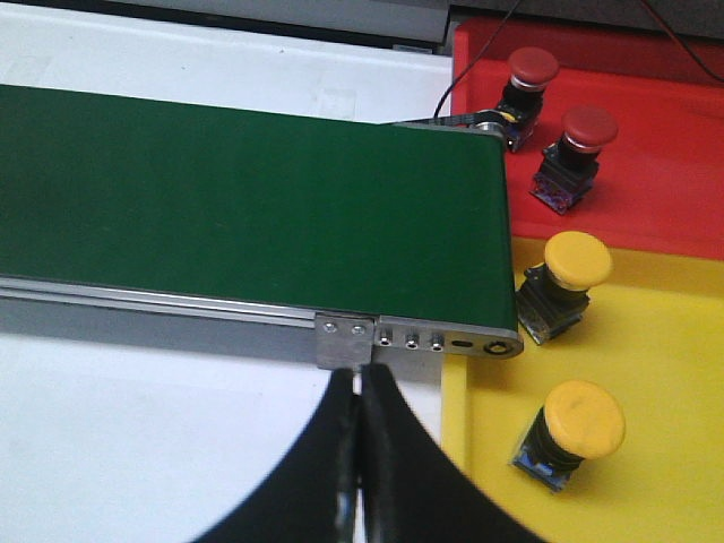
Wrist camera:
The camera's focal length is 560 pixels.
Question: If you scatter-plot the objects' pixel coordinates on matplotlib's default y-up axes without inverting them, which of the red button @ (534, 67) or the yellow button @ (584, 417) is plotted lower?
(A) the red button
(B) the yellow button
Answer: (A) the red button

Question: Is it true that the yellow button @ (584, 417) is closer to the camera than the red button @ (534, 67)?
(A) yes
(B) no
Answer: (A) yes

Question: Which vertical edge of the picture, right or left, is nearest to the yellow button @ (584, 417)?
(A) left
(B) right
Answer: (B) right

